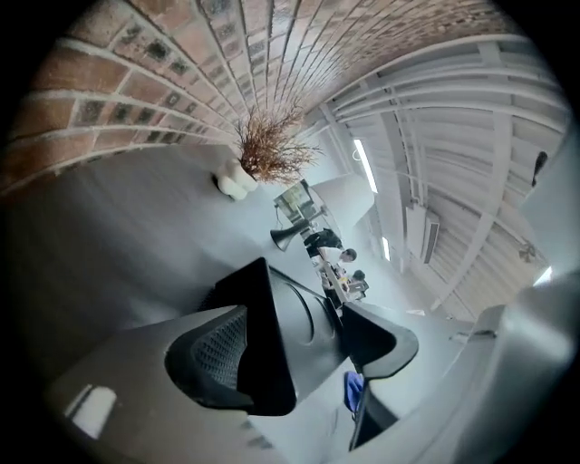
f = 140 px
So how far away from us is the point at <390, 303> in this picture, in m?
around 3.353 m

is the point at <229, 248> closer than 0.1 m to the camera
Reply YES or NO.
NO

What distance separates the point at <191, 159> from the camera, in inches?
around 10.2 in

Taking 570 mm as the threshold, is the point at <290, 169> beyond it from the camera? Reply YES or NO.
NO

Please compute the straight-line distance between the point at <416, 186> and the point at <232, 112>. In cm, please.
around 274.2 cm

